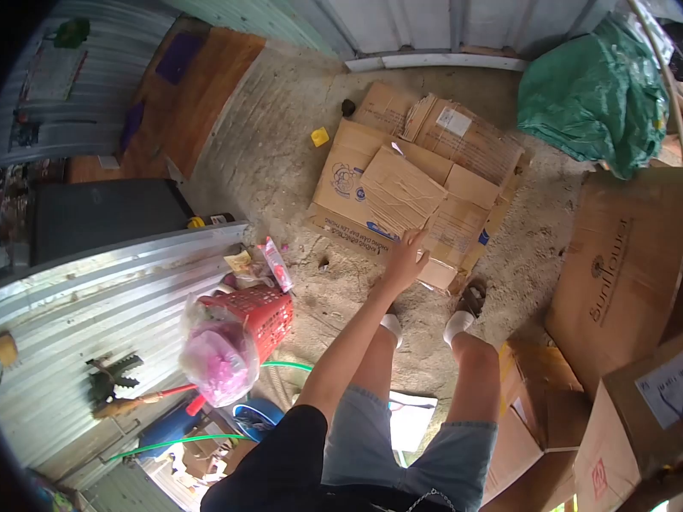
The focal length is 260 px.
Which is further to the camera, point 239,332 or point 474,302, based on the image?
point 474,302

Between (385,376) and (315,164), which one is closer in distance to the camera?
(385,376)

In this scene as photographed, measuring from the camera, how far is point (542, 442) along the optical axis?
360 mm

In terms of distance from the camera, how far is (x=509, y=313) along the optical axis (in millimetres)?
854

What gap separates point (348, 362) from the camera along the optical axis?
38.9 centimetres

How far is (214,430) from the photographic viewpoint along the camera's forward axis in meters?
1.528

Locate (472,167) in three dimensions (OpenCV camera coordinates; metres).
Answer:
(0.403, -0.280, 0.712)

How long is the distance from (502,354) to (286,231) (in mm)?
1024

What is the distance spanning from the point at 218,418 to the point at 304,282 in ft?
5.507

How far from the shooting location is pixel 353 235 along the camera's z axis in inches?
35.03

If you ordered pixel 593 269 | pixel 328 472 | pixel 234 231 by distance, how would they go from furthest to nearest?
pixel 234 231
pixel 593 269
pixel 328 472

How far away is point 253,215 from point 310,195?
28.6 cm

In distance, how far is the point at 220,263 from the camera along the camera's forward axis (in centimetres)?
112.7

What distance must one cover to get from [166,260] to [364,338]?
29.04 inches

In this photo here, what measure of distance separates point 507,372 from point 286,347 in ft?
3.312

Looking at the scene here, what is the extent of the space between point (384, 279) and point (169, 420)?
216.9cm

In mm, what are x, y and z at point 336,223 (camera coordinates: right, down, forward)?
(-16, -112, 900)

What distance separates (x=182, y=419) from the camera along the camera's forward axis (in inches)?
58.85

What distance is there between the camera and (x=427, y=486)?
1.065ft

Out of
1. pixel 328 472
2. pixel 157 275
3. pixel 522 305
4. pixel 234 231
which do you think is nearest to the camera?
pixel 328 472

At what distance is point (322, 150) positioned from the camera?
96.7 cm

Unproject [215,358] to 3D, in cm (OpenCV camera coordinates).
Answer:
(-37.0, 29.1, 65.6)

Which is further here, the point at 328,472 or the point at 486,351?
the point at 486,351
